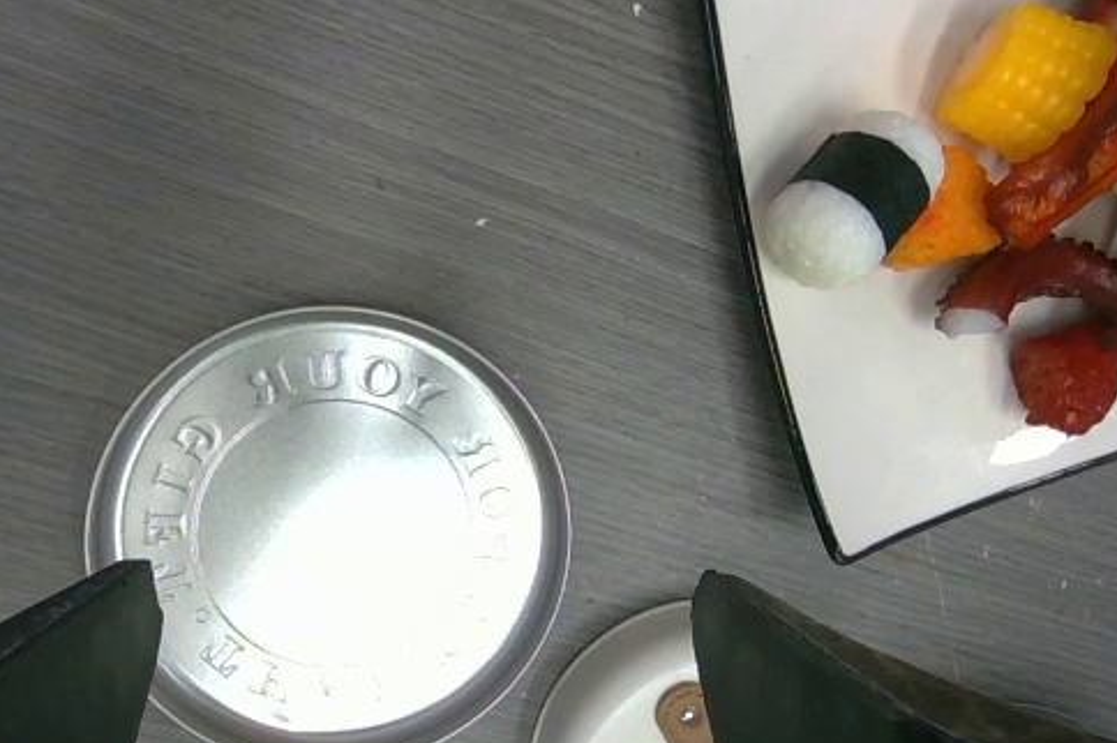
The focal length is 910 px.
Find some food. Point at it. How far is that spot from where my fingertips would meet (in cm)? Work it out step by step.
Where the fingertips would meet: at (422, 584), depth ≈ 14.9 cm
Food: at (1039, 63), depth ≈ 23.1 cm
Ahead = object depth - fingertip depth = 23.1 - 14.9 = 8.2 cm
Right of the fingertips ≈ 15.8 cm
Down from the fingertips ≈ -12.5 cm
Total distance = √(ahead² + right² + down²) = √(8.2² + 15.8² + (-12.5)²) = 21.8 cm
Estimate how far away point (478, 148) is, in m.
0.25
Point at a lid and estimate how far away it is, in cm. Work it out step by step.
Location: (335, 488)
Opposite edges: (236, 329), (432, 741)
Size in the image = √((432 - 236)² + (741 - 329)²) = 456 px
Physical size ≈ 14.0 cm
Depth = focal length · physical size / size in the image = 910 · 14.0 / 456 = 27.9 cm
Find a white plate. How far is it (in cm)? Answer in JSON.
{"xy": [838, 21], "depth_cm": 24.9}
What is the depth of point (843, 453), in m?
0.27
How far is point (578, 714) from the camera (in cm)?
27.6
